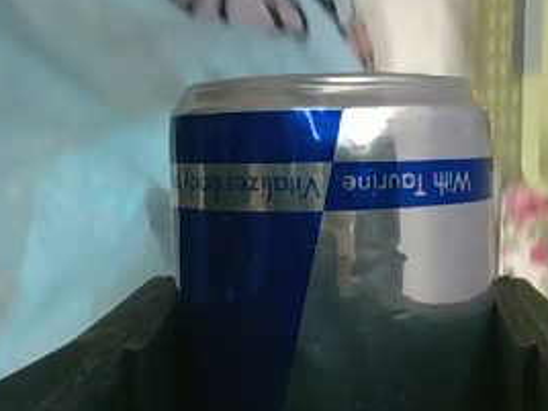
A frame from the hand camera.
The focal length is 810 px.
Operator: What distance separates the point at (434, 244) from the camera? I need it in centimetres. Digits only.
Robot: 11.2
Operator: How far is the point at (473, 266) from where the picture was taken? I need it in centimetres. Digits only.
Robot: 11.8
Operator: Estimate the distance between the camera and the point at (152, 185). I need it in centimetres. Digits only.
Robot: 32.4
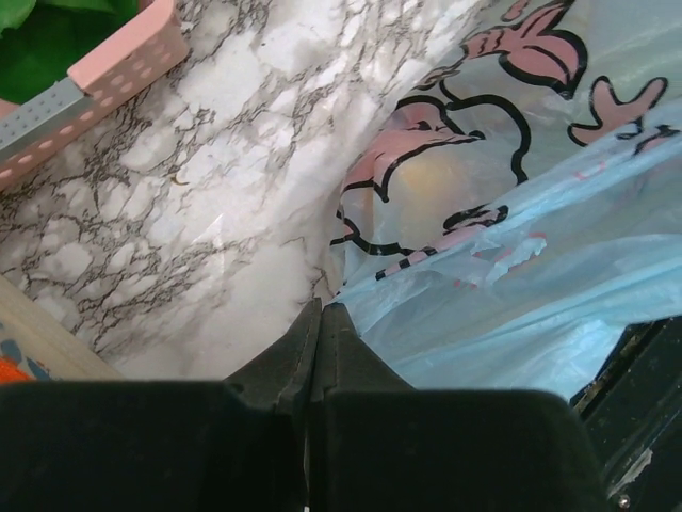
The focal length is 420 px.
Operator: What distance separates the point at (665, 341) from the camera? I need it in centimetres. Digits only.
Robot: 35.3
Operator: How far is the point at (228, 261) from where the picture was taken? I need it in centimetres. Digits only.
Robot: 29.3
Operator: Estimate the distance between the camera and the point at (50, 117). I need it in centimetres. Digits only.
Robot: 19.3
